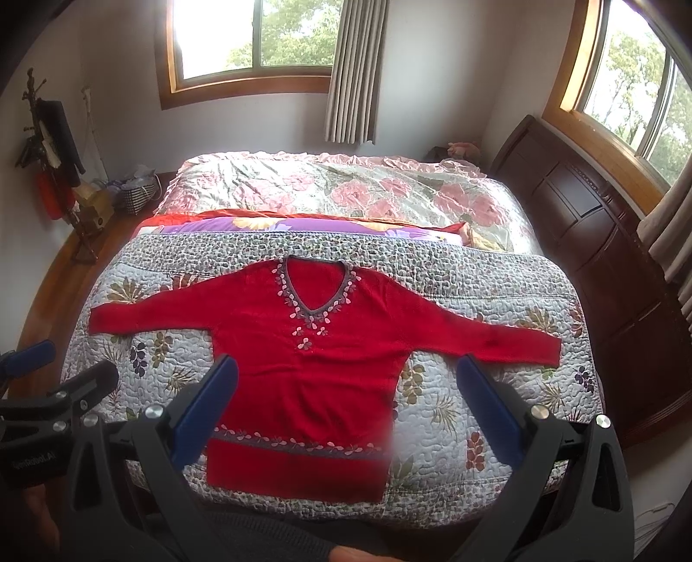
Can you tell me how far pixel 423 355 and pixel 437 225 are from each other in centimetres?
77.2

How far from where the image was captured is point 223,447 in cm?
44.4

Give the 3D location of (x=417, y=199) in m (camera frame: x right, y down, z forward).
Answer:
(0.360, -0.435, 1.299)

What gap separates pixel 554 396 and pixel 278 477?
2.252 ft

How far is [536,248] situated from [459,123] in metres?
1.357

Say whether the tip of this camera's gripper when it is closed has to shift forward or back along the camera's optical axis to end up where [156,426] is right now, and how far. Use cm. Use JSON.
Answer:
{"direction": "back", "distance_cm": 6.5}

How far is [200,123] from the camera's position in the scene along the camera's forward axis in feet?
5.491

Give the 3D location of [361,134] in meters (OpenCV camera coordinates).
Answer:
(0.101, -1.117, 1.771)

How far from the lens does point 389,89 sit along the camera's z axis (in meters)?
1.514

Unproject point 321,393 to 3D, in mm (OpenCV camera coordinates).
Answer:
(-56, 233, 524)

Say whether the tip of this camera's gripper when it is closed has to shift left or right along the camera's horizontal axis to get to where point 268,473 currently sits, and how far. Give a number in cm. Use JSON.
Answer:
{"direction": "left", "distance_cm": 16.6}

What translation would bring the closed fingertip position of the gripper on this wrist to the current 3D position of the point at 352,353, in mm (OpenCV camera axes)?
(9, 122, 452)

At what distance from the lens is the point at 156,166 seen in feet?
6.210

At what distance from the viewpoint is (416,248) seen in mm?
720

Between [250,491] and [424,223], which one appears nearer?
[250,491]

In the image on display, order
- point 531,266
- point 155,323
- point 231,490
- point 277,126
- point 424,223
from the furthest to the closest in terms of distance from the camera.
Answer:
point 277,126, point 424,223, point 531,266, point 155,323, point 231,490

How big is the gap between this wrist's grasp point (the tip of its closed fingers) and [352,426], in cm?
44.2

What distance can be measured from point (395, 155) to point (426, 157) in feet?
0.916

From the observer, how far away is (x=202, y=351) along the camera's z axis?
55.8cm

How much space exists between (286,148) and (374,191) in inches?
43.95

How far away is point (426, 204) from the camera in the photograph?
127.7cm

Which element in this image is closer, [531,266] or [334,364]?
[334,364]

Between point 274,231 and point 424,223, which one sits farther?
point 424,223

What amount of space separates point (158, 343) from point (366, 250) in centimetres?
61.3

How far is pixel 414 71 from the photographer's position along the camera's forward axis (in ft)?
4.604

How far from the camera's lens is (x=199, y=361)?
0.541m

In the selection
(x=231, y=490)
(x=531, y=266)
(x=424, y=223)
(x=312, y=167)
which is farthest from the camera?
(x=312, y=167)
